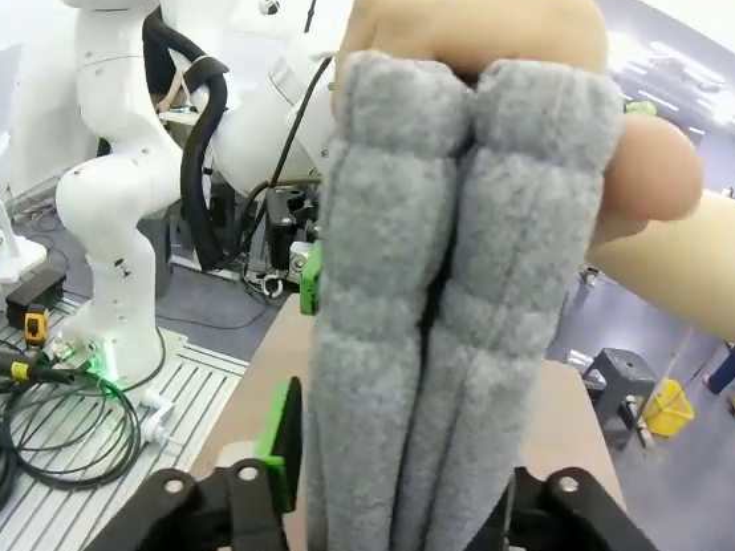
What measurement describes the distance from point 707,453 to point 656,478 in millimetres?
594

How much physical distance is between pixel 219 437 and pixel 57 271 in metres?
0.64

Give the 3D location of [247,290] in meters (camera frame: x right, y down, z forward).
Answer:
(-0.689, 0.084, 2.690)

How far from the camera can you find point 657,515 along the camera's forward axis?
1.68m

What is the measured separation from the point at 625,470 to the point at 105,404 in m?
2.22

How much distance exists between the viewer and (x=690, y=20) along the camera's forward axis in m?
3.06

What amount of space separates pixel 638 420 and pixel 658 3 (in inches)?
132.50

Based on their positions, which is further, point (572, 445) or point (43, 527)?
point (572, 445)

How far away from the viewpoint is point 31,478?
1.741 feet

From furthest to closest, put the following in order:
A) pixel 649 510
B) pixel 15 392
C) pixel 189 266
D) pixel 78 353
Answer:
pixel 189 266
pixel 649 510
pixel 78 353
pixel 15 392

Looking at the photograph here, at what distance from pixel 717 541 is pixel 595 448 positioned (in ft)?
5.81

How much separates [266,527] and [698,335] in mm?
4834

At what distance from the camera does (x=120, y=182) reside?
61.6cm

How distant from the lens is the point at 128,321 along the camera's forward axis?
0.73m

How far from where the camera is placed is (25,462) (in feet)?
1.78

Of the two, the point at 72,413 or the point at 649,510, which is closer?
the point at 72,413

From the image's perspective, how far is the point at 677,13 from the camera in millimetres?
3068

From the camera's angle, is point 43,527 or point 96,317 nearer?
point 43,527

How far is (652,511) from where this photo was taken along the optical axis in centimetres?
170.1

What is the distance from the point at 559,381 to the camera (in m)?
0.85

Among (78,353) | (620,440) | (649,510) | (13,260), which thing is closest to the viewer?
(78,353)

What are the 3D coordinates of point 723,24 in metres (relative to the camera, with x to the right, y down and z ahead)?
(3.057, -2.154, 2.871)

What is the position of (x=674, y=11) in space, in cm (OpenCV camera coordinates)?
(263.1, -226.6, 305.2)
